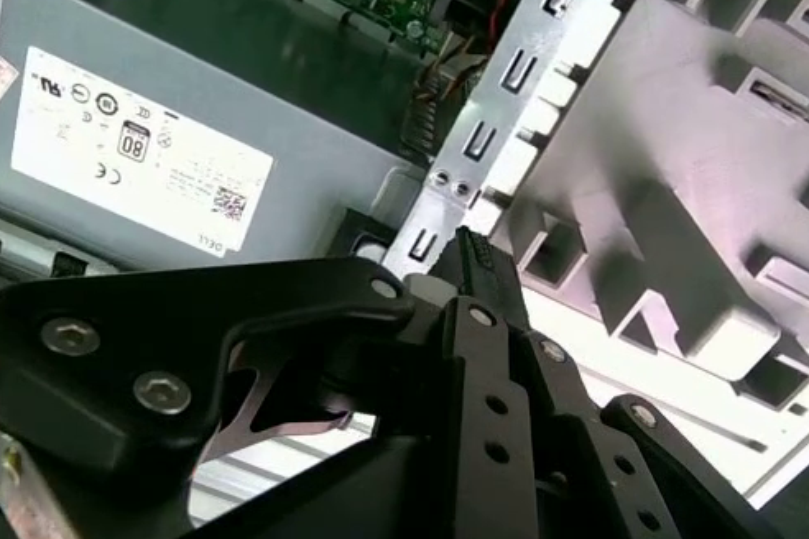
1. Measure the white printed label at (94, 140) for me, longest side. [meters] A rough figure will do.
approximately 0.08 m
